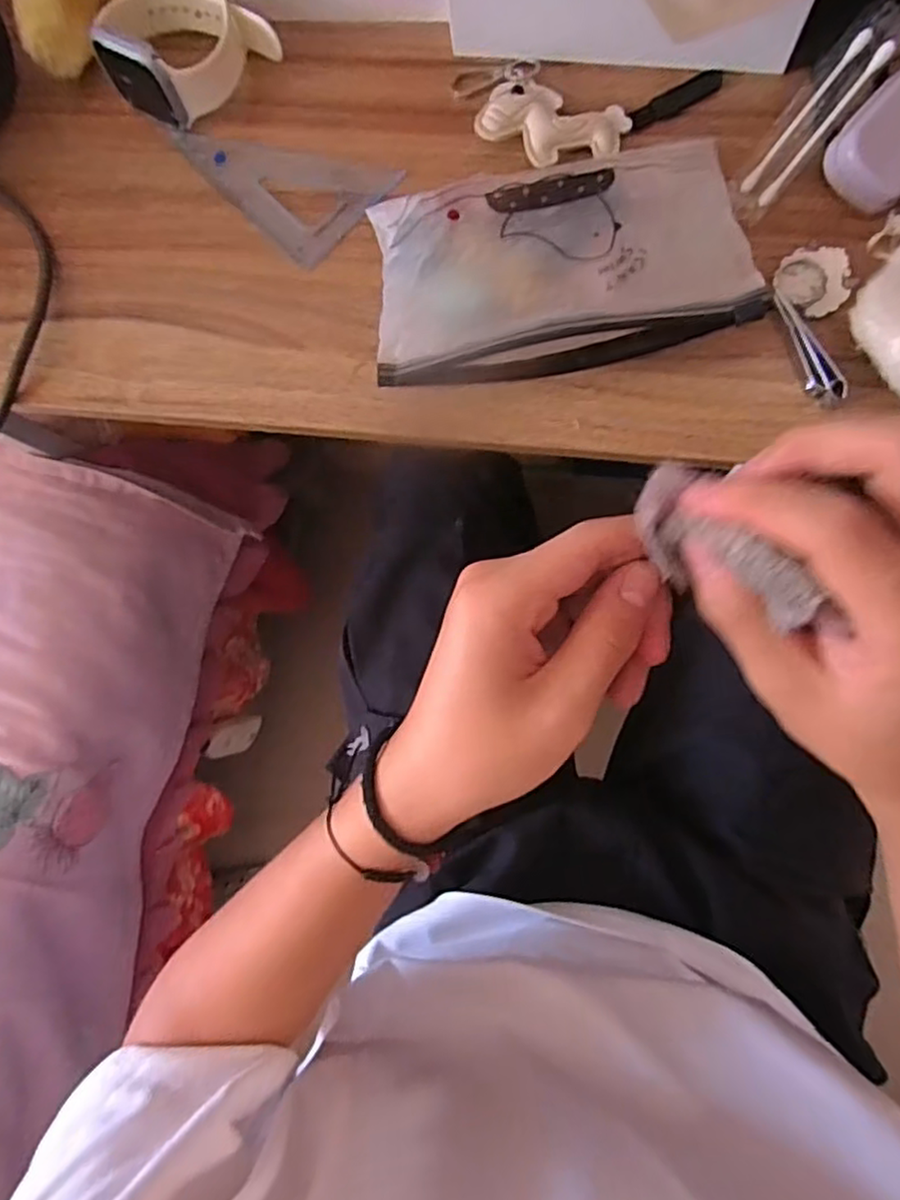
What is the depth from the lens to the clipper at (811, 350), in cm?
29.3
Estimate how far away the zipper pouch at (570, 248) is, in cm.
30.3
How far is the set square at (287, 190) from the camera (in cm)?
34.5
